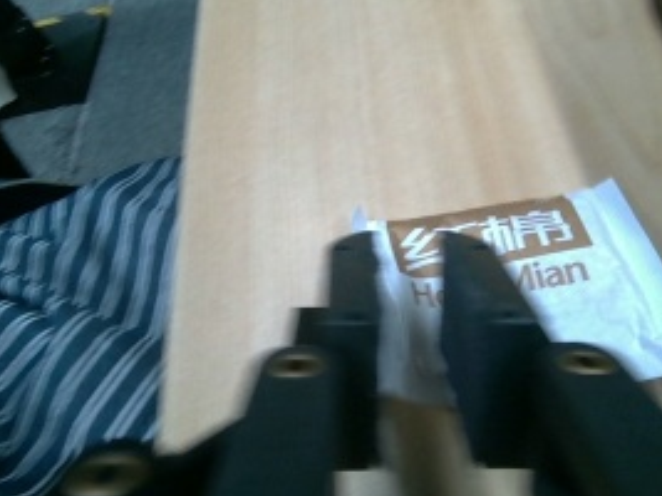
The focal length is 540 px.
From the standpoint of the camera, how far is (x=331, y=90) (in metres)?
0.163

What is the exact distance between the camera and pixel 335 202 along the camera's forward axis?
143 mm

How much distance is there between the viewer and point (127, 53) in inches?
49.03

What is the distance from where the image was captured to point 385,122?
152 mm

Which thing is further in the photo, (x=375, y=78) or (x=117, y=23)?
(x=117, y=23)

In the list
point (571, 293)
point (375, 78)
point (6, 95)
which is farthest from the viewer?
point (6, 95)

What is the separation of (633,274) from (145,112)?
1.152 m

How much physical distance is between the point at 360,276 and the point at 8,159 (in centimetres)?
35.8

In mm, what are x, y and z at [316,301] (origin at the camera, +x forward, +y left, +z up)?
(129, 3, -13)

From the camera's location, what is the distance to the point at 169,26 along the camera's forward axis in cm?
126.0

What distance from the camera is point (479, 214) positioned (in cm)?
13.0

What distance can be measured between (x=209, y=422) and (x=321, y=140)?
0.081 meters

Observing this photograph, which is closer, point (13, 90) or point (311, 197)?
point (311, 197)

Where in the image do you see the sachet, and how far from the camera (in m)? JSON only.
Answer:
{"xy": [593, 281], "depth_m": 0.114}

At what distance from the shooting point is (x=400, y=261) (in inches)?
4.35

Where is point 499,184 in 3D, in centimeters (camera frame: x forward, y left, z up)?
(13.4, -4.3, 1.6)

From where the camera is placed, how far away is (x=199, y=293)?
0.140 meters

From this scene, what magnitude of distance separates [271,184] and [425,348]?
0.073 m
